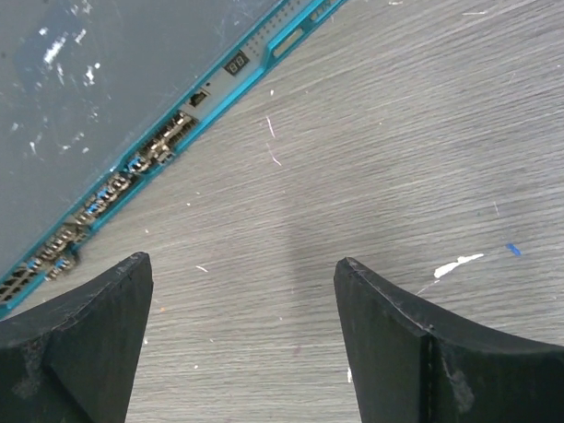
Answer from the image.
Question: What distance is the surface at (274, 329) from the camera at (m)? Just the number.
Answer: 0.263

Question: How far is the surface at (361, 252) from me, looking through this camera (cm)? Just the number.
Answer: 24.8

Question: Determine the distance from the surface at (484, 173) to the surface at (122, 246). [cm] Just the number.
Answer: 26.7

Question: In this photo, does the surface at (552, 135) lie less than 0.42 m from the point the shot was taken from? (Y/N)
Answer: Y

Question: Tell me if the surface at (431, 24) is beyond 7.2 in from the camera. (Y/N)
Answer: Y

